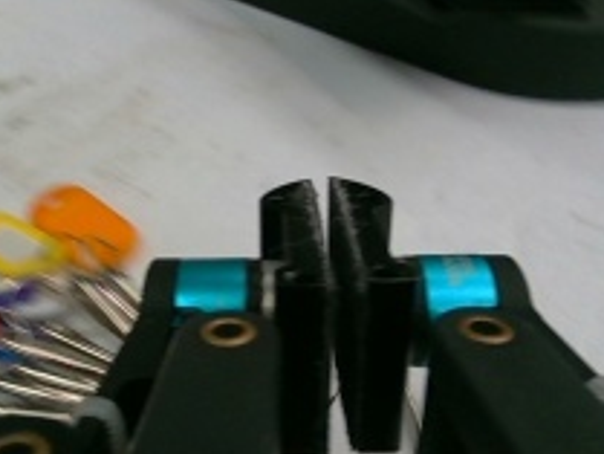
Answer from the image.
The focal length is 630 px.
depth at point [302, 345]	0.083 metres.
camera-nearest of point [325, 180] and point [296, 319]	Point [296, 319].
point [339, 73] z distance from camera	0.262 metres.
